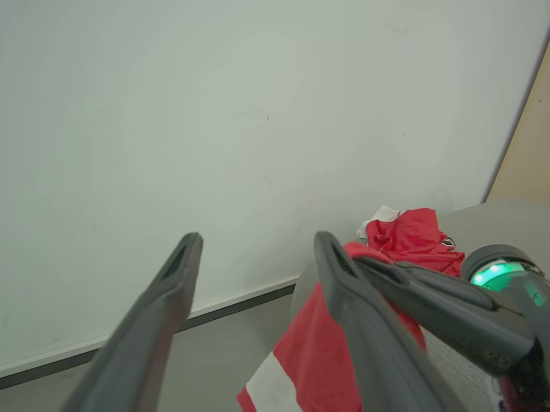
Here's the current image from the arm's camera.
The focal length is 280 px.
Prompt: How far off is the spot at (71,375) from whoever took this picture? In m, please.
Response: 0.612 meters

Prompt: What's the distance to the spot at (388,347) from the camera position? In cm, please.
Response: 6.4 centimeters

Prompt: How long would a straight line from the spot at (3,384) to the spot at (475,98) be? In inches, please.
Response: 69.7 inches

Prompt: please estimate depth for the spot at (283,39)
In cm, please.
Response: 65.2 centimeters

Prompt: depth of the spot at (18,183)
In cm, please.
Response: 46.3 centimeters

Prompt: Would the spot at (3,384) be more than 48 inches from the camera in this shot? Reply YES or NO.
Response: NO

